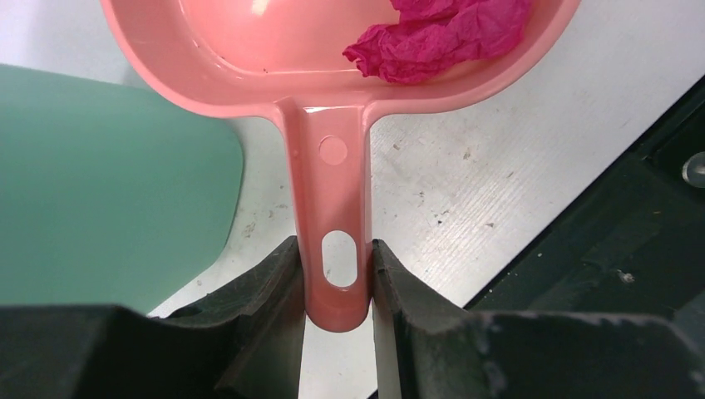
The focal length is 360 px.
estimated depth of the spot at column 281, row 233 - 39.3 cm.
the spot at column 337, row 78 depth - 12.3 cm.
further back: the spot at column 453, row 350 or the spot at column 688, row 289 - The spot at column 688, row 289.
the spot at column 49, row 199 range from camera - 17.2 cm.
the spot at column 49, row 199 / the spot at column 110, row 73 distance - 29.4 cm.
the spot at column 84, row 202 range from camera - 19.0 cm.
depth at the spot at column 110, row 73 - 39.7 cm.
